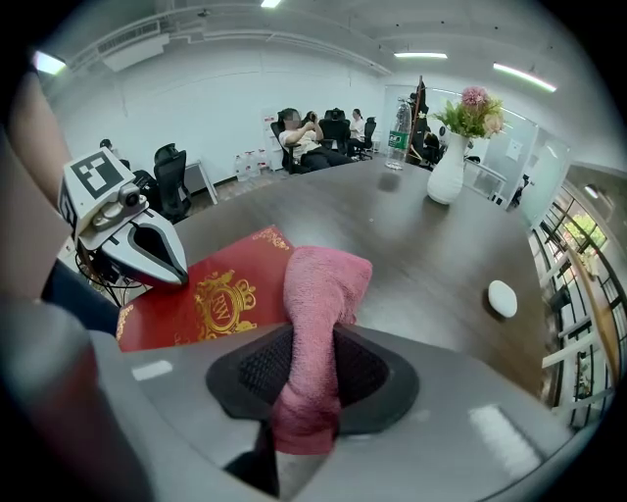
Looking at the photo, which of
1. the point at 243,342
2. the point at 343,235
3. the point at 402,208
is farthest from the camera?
the point at 402,208

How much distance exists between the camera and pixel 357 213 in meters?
0.316

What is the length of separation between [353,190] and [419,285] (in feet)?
1.032

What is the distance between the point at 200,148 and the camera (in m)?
1.940

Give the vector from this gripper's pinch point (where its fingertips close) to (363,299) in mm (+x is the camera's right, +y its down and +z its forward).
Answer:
(72, 8, 71)

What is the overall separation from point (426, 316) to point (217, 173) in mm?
3376

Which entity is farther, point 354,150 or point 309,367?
point 354,150

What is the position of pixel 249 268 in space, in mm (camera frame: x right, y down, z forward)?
(-73, 19, 161)

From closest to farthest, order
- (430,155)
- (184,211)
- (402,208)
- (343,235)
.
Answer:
(343,235), (402,208), (184,211), (430,155)

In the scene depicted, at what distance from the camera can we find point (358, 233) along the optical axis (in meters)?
0.266

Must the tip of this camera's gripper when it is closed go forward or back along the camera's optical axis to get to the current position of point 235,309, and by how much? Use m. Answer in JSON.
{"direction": "forward", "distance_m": 0.021}

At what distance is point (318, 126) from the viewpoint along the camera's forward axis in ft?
5.235

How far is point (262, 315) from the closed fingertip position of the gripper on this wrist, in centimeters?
4.1

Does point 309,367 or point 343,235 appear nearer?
point 309,367

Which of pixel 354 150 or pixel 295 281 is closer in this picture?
pixel 295 281

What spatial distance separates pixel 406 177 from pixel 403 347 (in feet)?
2.111

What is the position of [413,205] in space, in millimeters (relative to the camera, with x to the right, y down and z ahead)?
(272, -124, 343)

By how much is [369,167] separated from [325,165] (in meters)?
1.071

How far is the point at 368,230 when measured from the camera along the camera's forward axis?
272mm

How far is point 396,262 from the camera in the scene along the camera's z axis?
0.216 metres

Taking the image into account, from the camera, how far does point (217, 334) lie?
10.9 cm

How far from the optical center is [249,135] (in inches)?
90.85

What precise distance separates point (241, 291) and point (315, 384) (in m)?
0.109

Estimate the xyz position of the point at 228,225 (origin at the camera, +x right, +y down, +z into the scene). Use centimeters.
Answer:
(-19.0, -5.8, 30.7)

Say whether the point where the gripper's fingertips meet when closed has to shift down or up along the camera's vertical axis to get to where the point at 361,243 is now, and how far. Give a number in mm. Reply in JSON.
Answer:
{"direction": "up", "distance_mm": 67}

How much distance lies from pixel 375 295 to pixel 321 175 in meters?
0.457

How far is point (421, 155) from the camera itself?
1.630 metres
